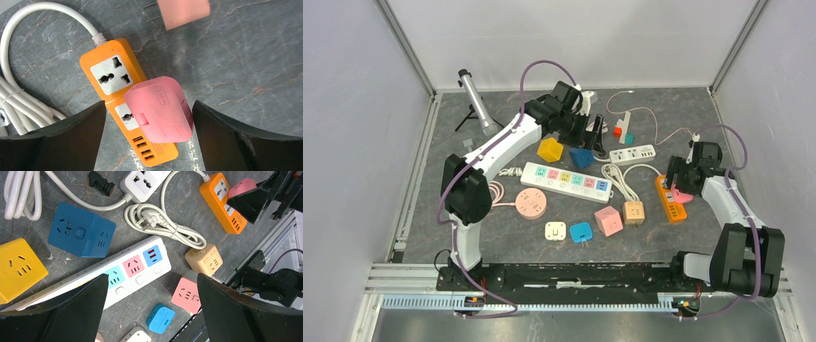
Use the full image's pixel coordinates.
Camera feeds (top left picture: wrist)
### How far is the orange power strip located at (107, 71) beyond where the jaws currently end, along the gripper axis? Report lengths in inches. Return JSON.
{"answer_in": 1.1}

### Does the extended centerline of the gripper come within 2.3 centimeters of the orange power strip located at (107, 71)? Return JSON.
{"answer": false}

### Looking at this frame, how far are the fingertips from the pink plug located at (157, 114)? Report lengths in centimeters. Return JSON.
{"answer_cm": 1.5}

